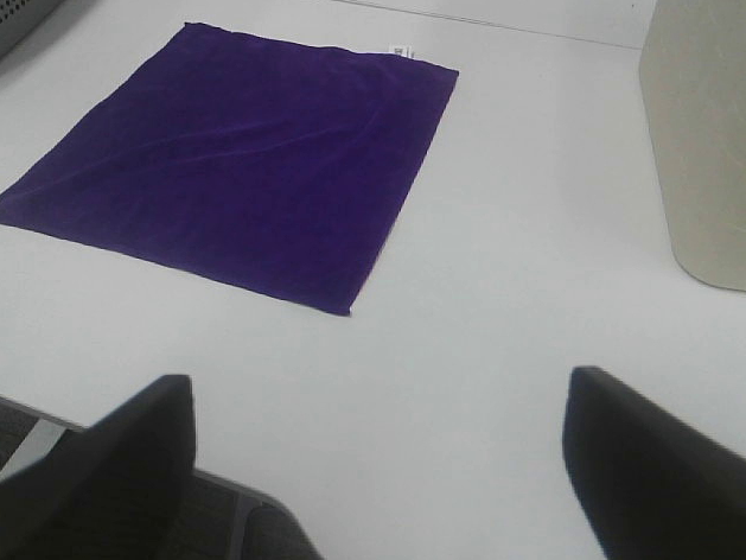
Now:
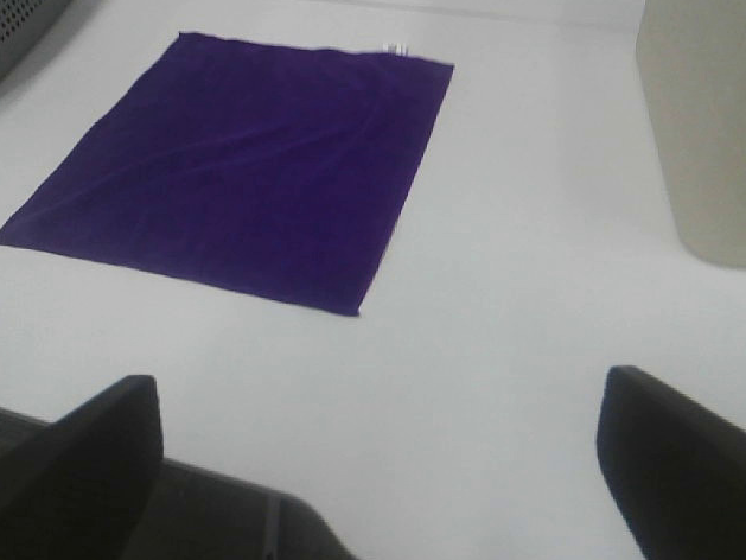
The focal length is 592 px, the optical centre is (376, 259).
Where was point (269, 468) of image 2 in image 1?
[252, 463]
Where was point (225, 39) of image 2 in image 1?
[232, 32]
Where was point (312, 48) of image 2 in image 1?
[318, 46]
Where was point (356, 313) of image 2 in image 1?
[347, 312]
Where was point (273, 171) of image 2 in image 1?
[272, 165]
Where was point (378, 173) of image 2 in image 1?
[378, 174]
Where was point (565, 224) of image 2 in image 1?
[562, 235]
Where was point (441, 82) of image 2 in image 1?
[445, 87]
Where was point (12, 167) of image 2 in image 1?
[6, 146]
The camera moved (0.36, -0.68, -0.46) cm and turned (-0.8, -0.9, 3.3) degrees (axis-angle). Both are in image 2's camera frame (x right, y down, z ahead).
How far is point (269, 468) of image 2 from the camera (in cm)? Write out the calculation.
Same point in image 1: (252, 463)
Lens distortion: small
With the camera's turn undone = (252, 463) rotated by (0.8, 0.9, -3.3) degrees = (274, 460)
Shift in y = 460 - 468 = -8 px, too small to triangulate
Depth ~ 37.6 cm
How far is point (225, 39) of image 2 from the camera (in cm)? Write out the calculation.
Same point in image 1: (232, 32)
Lens distortion: small
With the camera's turn undone = (232, 32) rotated by (0.8, 0.9, -3.3) degrees = (228, 32)
Shift in y = 32 - 39 = -7 px, too small to triangulate
Depth ~ 67.0 cm
